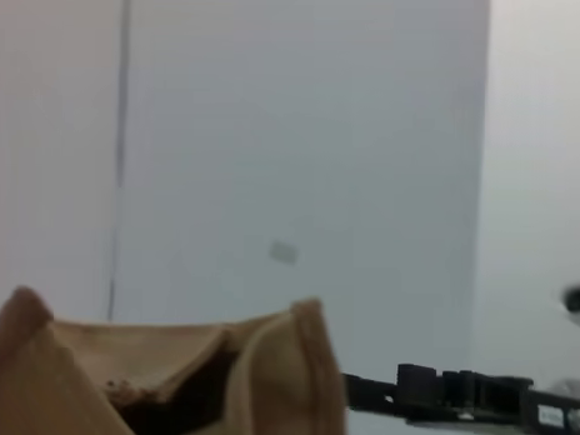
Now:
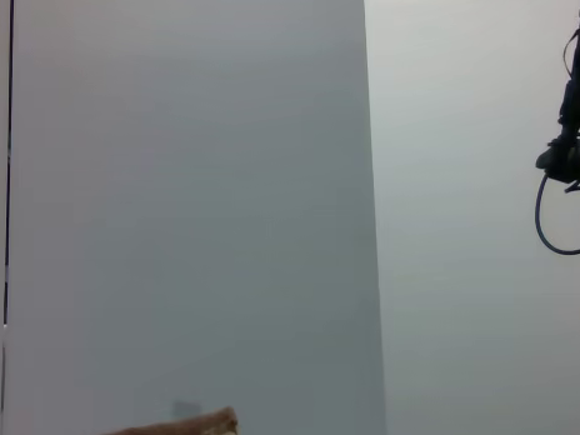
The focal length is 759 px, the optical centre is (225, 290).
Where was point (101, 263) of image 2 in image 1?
[205, 102]
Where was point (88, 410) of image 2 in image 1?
[185, 240]
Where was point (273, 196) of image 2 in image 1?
[378, 45]
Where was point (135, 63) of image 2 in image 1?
out of view
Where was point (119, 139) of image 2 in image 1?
out of view
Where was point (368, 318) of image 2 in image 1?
[458, 173]
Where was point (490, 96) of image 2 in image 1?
out of view
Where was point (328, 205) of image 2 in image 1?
[432, 57]
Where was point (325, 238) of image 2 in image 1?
[426, 90]
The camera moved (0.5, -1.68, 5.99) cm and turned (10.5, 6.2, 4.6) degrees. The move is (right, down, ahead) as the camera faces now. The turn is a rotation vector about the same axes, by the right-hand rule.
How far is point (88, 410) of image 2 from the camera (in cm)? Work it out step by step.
Same point in image 1: (185, 240)
Lens distortion: small
Corrected for the turn = (185, 240) rotated by (-10.5, -6.2, -4.6) degrees = (103, 387)
Shift in y = 387 − 410 = -23 px
Pixels from centre = 387 − 290 = 97 px
Depth = (focal length × move down − pixels from centre × move ahead) / shift = (759 × (-1.68) − 97 × 5.99) / (-23) = (-1275.12 − 581.03) / (-23) = -1856.15 / (-23) = 80.7 cm
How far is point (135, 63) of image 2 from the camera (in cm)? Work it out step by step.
Same point in image 1: out of view, so can't triangulate
Depth ≈ 86.8 cm
